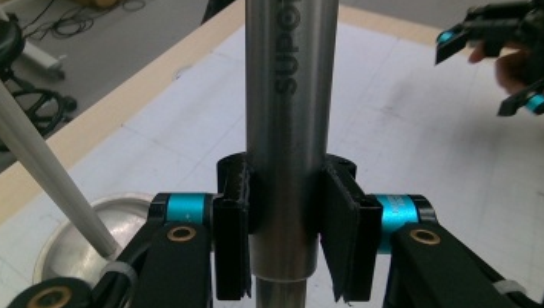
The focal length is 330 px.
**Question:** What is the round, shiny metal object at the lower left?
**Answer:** A shallow metal dish or bowl

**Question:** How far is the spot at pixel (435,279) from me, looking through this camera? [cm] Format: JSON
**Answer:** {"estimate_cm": 5}

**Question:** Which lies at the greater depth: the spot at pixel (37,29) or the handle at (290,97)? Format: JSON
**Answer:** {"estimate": "spot at pixel (37,29)"}

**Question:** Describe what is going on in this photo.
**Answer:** A black gripper with bright blue parts is holding an upright silver metal cylinder above a table with a pale surface. To the left, a slanted metal rod meets a round metal dish. At the upper right, part of a hand can be seen with another black and blue device.

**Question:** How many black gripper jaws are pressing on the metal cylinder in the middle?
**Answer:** Two black jaws are pressing on it, one on each side.

